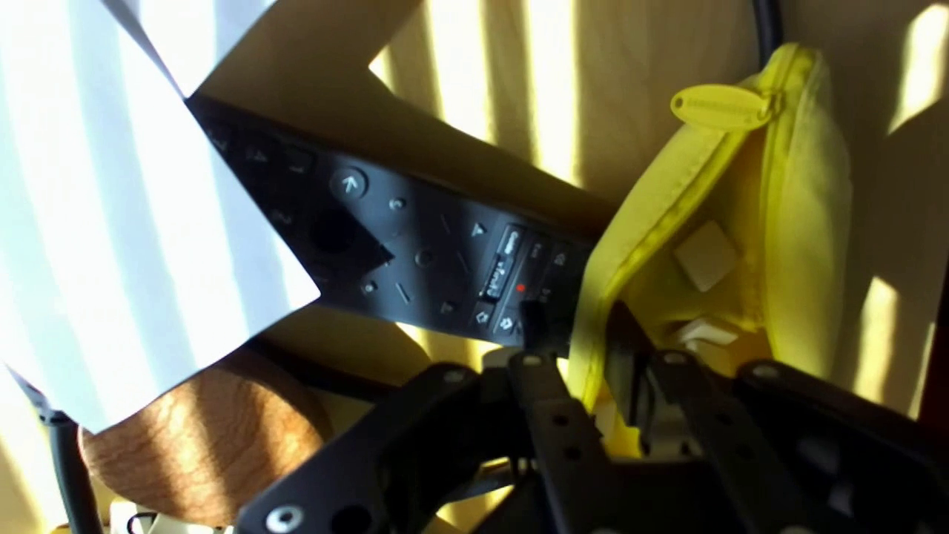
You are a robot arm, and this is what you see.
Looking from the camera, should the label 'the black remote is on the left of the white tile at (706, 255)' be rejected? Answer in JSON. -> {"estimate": "no"}
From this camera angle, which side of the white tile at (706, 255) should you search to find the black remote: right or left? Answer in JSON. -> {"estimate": "left"}
